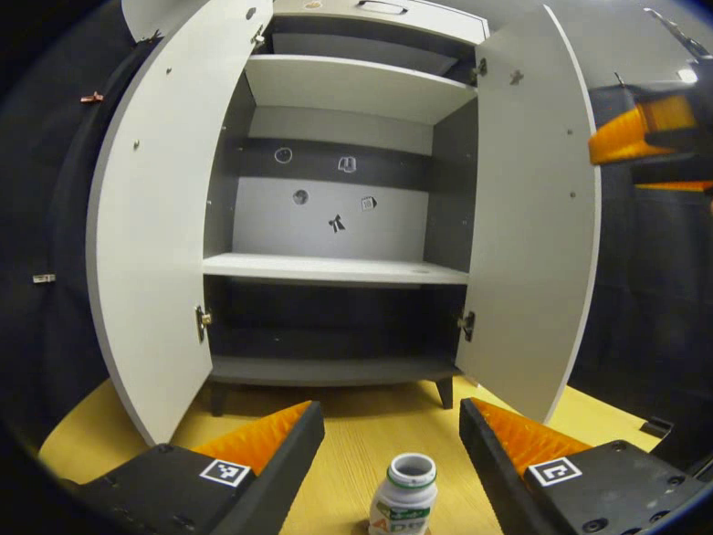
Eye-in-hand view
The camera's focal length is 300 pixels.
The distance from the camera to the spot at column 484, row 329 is 459 mm.
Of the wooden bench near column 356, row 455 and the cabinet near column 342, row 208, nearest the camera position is the wooden bench.
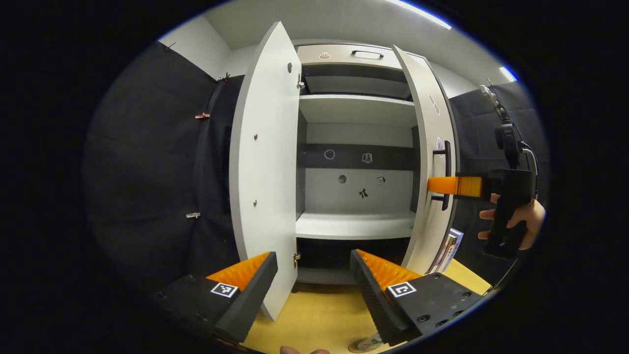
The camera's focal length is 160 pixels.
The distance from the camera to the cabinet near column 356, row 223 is 507 mm.
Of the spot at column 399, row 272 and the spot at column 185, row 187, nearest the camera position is the spot at column 399, row 272.
